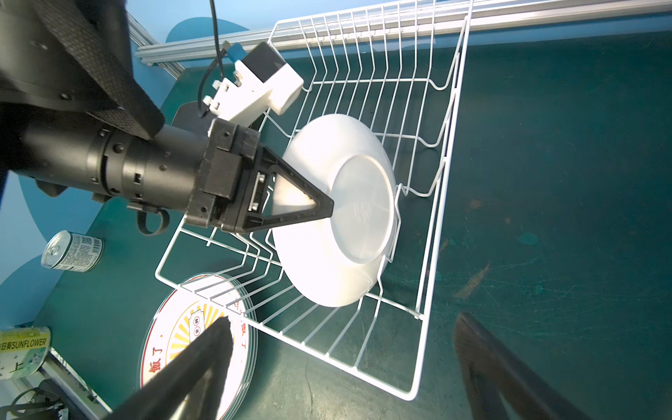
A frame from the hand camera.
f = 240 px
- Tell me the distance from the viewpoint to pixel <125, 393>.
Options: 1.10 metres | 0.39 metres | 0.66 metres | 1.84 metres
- 0.39 metres
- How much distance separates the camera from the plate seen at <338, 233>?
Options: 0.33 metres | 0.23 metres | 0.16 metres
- 0.23 metres
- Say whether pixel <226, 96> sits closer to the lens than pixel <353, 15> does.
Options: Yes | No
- Yes
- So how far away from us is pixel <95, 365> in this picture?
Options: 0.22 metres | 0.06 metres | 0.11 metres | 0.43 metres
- 0.43 metres
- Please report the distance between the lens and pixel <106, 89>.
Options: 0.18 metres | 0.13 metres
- 0.13 metres
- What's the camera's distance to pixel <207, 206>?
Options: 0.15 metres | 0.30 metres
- 0.15 metres
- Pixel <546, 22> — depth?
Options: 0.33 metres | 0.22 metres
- 0.33 metres
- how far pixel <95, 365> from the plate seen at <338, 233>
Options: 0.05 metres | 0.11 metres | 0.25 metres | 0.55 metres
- 0.55 metres
